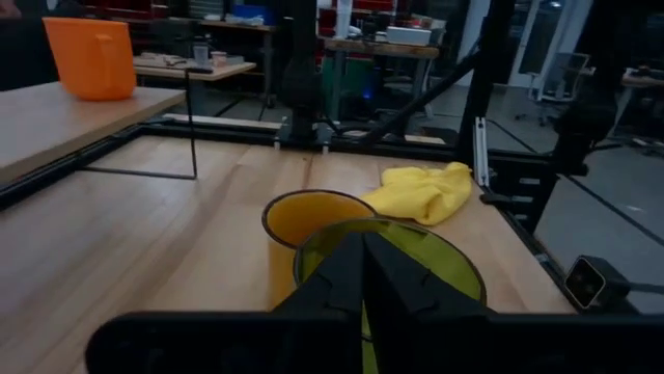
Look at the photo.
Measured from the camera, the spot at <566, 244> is 2088 mm away.
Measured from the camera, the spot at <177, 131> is 772 mm away.
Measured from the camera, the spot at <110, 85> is 440 mm away.
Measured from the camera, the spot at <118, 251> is 399 mm away.
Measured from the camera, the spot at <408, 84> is 2848 mm away.
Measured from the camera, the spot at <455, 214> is 552 mm away.
